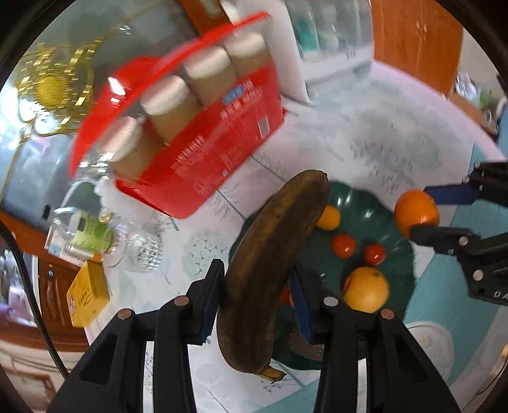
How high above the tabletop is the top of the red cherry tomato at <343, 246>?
approx. 1.1 inches
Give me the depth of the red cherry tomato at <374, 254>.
approx. 7.7 inches
